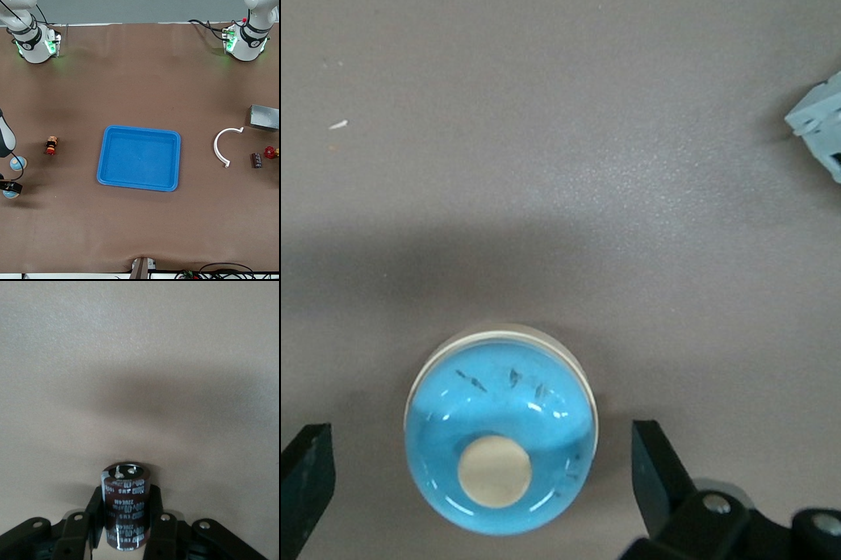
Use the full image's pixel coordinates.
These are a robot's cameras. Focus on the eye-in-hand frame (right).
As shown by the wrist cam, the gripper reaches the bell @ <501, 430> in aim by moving up.
